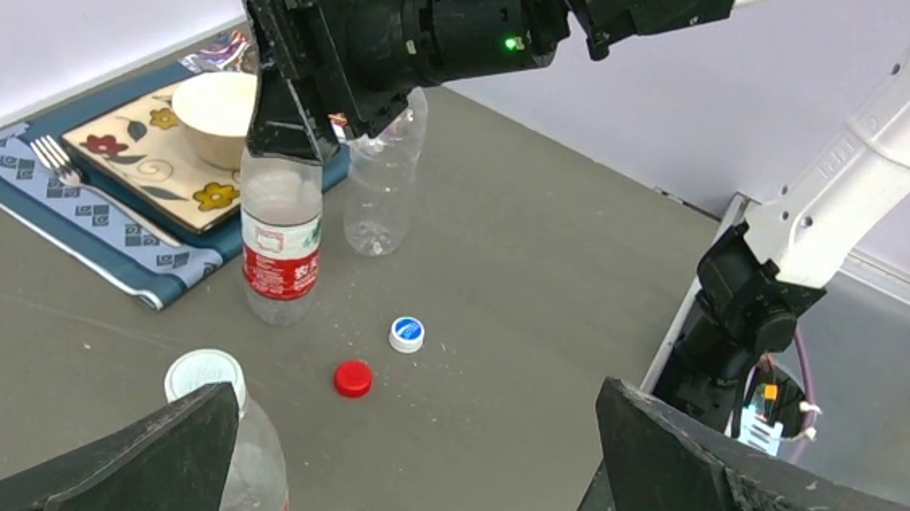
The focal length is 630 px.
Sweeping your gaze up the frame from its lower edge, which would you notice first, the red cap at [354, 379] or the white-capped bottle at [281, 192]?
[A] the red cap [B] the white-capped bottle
A
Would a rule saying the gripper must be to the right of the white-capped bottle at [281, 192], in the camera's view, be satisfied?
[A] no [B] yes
B
